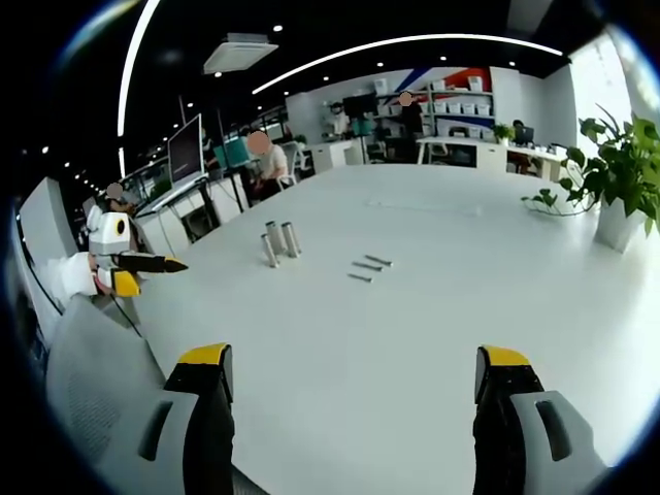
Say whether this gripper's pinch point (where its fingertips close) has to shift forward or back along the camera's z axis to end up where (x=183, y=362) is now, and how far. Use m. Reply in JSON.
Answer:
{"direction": "back", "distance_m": 0.055}

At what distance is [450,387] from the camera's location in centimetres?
15.6

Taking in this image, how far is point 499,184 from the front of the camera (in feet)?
2.056

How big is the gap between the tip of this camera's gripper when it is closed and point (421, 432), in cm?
10.5

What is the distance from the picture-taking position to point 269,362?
0.212m

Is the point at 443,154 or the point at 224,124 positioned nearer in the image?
the point at 224,124

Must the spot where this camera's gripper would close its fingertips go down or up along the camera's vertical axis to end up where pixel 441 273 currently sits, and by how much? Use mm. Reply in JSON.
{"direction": "up", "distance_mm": 31}

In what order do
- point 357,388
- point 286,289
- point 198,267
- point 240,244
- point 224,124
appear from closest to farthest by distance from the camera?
point 357,388
point 286,289
point 198,267
point 240,244
point 224,124

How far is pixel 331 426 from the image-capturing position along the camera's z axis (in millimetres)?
145

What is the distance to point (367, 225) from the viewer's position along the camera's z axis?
46.7 centimetres

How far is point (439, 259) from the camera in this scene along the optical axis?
324mm

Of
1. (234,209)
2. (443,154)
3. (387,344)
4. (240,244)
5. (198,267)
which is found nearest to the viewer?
(387,344)

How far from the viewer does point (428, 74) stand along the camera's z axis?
144.70 inches

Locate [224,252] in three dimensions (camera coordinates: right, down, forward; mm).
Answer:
(-283, -1, 473)

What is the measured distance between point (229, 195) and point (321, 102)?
448.8 cm

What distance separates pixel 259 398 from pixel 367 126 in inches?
170.17

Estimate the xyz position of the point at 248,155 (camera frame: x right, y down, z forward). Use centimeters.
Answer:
(-83.5, -86.1, 167.8)

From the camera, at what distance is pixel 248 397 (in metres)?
0.173

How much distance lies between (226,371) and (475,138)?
5.408m

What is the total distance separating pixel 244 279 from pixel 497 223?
0.525 metres

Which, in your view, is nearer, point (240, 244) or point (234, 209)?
point (240, 244)

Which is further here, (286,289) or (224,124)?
(224,124)

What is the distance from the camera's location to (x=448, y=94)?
3.590 metres

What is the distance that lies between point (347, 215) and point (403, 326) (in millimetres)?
355

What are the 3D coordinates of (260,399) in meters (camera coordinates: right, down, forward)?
(-0.082, 0.147, 0.172)

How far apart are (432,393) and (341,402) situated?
0.271 ft

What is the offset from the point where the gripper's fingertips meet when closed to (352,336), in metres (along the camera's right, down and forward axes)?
(0.007, 0.032, 0.106)
